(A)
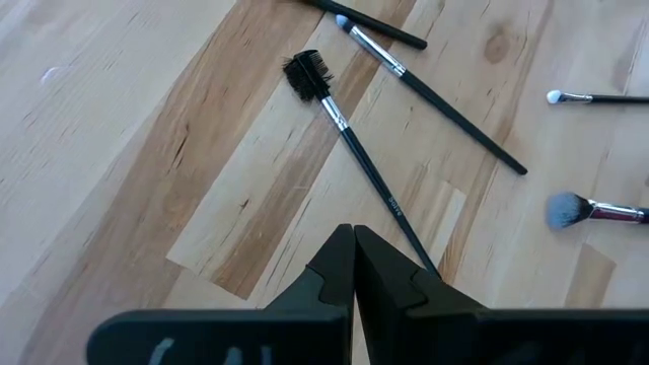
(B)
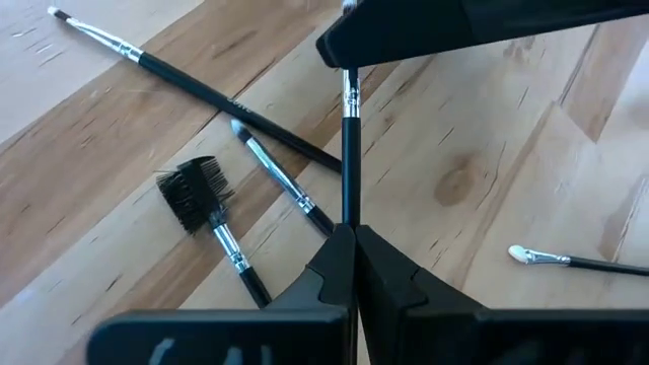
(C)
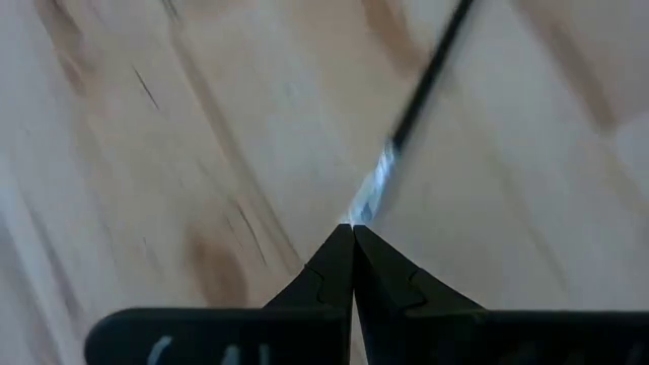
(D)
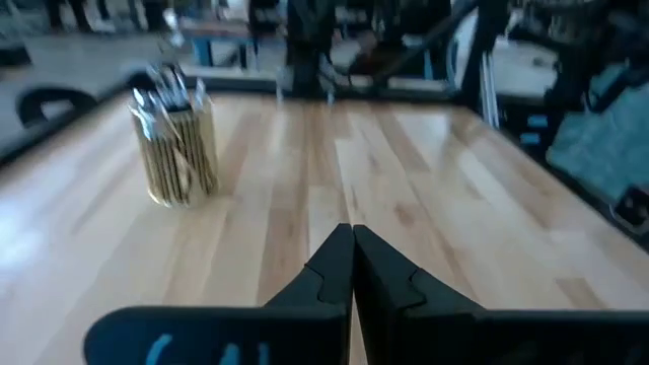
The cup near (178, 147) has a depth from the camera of 33.2 centimetres.
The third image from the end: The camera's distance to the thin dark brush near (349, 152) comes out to 10.6 centimetres.
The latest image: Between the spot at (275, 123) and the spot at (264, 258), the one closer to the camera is the spot at (264, 258).
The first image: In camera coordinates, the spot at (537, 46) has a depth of 23.6 centimetres.
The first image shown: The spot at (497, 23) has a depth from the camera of 22.9 centimetres.
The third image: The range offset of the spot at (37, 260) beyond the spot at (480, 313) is 8.3 centimetres.
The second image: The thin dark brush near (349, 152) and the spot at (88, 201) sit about 10.0 centimetres from each other.
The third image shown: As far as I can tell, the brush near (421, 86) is 12.2 centimetres from the camera.
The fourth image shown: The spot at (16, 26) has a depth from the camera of 377.6 centimetres.
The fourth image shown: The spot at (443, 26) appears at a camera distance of 67.7 centimetres.
